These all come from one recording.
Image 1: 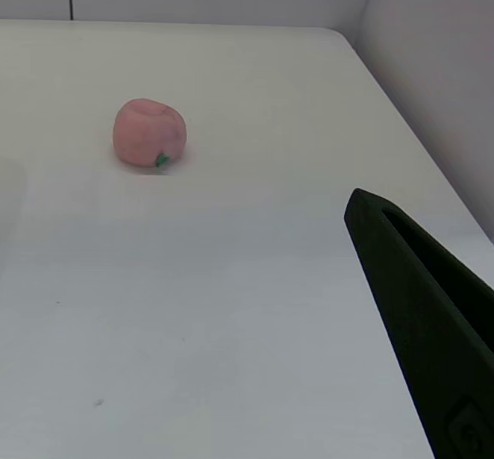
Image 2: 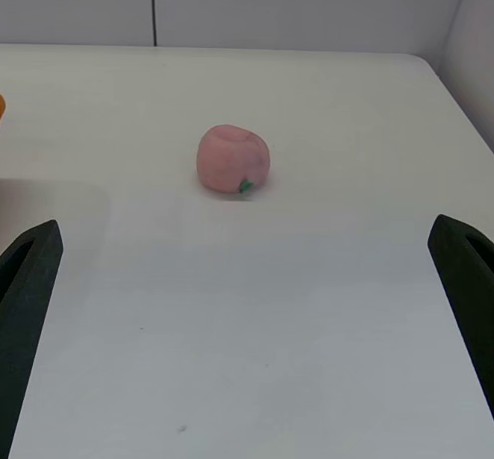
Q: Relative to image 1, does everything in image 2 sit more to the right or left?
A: right
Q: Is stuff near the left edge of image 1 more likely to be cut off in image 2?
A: no
